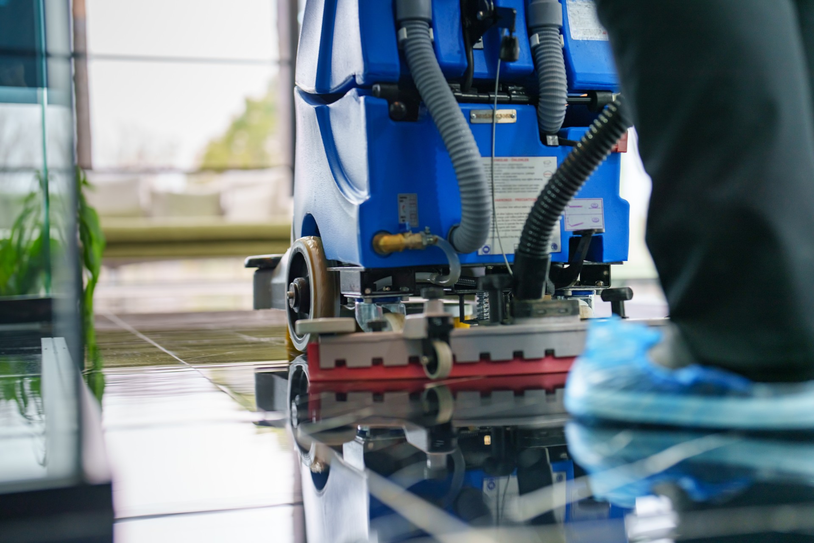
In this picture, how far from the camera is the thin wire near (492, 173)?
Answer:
approximately 166.7 centimetres
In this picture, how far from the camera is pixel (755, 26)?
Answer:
approximately 116.5 centimetres
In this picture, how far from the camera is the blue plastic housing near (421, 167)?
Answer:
approximately 166.8 centimetres
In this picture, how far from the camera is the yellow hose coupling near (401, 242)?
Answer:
approximately 162.1 centimetres
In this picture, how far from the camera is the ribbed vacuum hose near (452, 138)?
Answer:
approximately 158.9 centimetres
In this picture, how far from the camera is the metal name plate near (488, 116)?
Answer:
approximately 168.9 centimetres
